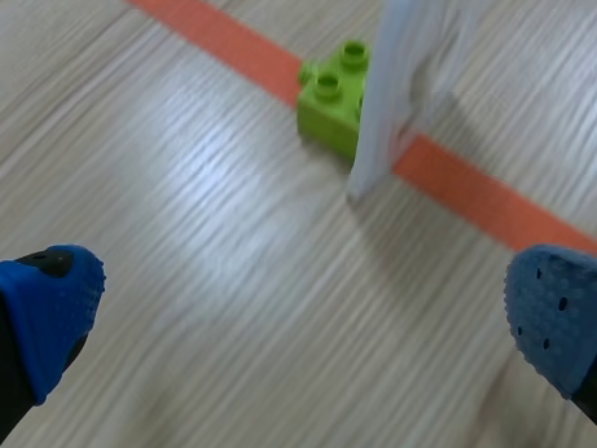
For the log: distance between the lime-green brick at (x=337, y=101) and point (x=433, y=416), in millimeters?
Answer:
103
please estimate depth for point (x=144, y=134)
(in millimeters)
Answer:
186
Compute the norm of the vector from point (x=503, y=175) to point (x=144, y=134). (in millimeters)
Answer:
128
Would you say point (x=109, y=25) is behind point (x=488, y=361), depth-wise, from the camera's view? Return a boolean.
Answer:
true
